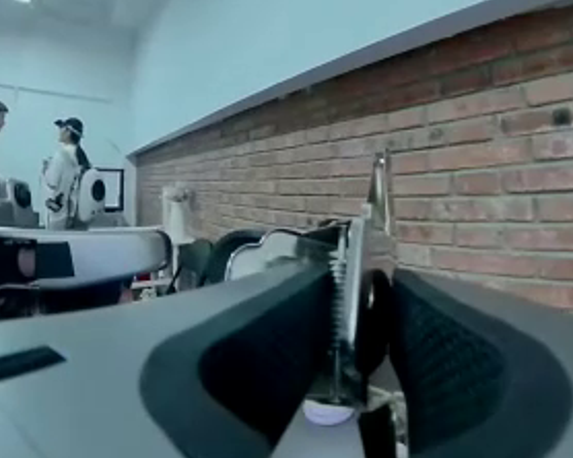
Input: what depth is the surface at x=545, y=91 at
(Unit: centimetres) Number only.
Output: 41.5
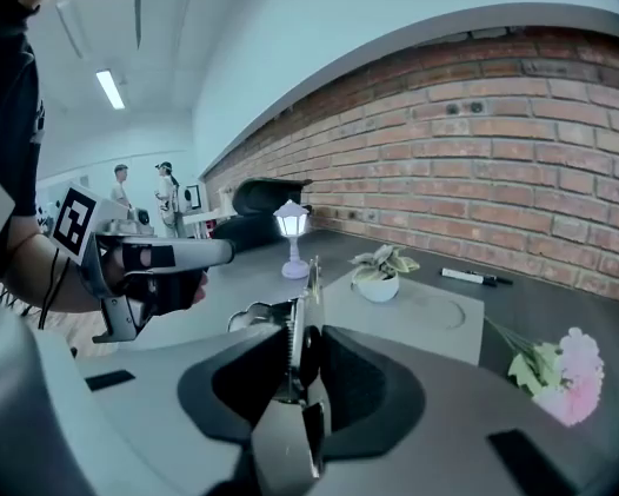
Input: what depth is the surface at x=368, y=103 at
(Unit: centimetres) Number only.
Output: 51.4
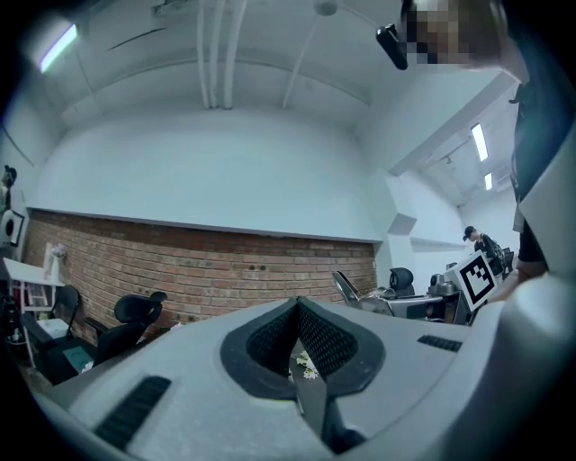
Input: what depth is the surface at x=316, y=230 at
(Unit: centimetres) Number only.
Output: 93.1
